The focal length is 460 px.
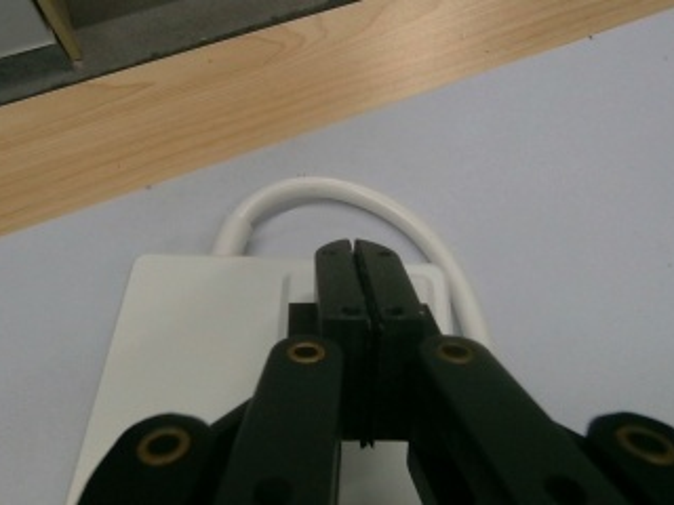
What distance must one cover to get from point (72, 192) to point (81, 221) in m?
0.04

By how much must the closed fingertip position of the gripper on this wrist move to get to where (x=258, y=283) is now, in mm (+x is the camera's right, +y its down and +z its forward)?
(-23, 1, 7)

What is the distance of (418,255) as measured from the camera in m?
0.15

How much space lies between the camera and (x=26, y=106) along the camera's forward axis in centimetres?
21.4

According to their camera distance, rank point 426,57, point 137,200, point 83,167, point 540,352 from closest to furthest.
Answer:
point 540,352 → point 137,200 → point 83,167 → point 426,57

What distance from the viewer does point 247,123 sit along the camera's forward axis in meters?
0.21

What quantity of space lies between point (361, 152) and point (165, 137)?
0.10 metres

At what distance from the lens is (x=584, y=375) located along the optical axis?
0.14 meters

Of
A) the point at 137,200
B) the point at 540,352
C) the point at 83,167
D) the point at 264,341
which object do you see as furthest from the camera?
the point at 83,167

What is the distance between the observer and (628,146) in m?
0.18

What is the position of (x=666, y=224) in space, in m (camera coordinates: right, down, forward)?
(0.113, -0.010, 0.164)

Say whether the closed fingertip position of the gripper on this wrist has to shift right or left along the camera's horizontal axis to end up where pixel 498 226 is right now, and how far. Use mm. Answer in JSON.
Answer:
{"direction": "right", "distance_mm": 54}

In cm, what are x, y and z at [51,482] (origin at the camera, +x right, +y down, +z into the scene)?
(-7.7, 6.2, 11.7)

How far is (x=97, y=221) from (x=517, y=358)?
14.6 cm

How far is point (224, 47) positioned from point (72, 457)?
0.20 m

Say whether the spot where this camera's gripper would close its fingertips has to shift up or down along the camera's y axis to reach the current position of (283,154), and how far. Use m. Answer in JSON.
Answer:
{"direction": "up", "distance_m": 0.045}

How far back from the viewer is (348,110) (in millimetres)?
218

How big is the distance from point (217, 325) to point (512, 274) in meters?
0.10

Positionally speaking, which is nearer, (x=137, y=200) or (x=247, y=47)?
(x=137, y=200)

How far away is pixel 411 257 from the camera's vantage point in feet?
0.51

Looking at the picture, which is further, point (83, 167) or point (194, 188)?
point (83, 167)

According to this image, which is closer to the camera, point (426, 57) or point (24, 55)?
point (426, 57)

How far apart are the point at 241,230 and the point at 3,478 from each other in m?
0.10

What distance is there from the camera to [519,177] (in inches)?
6.79

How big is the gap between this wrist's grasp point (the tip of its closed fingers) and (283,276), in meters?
0.02

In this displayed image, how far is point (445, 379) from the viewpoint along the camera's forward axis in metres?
0.07

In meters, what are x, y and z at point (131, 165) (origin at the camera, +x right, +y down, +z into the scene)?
(-0.092, -0.039, 0.198)
